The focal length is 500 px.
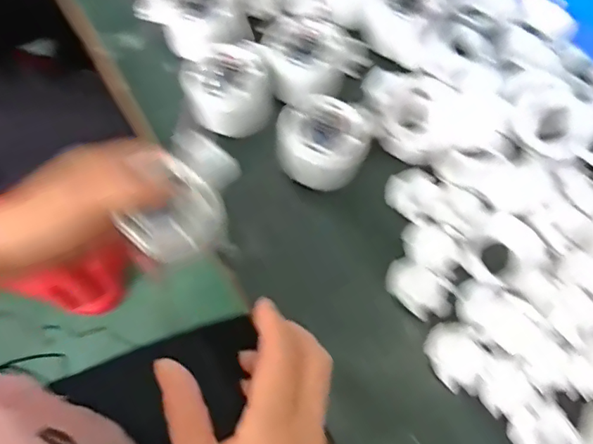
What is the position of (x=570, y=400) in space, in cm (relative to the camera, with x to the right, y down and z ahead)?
(18.8, 12.2, 34.6)

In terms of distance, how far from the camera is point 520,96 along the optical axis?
394mm

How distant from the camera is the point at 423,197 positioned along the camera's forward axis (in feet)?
1.321

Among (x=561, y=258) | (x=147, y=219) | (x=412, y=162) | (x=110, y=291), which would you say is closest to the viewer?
(x=147, y=219)

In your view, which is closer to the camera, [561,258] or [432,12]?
[561,258]

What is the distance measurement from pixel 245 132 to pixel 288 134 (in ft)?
0.218

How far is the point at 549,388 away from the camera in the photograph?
13.83 inches

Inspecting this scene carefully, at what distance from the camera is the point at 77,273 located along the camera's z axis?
966 millimetres

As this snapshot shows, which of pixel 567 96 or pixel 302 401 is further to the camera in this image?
pixel 567 96

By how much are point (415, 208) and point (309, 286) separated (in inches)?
4.70

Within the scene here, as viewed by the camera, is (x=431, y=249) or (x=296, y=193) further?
(x=296, y=193)

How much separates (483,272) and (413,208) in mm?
73

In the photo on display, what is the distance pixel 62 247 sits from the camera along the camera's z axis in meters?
0.316

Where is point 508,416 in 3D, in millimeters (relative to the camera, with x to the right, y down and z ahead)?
(144, 132, 344)

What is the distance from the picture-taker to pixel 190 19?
0.420 metres

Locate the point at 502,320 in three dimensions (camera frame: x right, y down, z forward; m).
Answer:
(0.151, 0.072, 0.368)

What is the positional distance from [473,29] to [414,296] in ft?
0.825

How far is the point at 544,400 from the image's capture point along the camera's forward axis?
13.54 inches

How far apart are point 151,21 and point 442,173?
292 mm

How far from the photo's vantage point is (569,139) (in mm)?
389

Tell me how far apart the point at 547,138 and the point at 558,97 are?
3.3 centimetres

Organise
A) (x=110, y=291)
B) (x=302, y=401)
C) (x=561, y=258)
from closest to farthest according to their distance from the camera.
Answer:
(x=302, y=401) < (x=561, y=258) < (x=110, y=291)

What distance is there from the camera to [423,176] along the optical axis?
40.8cm
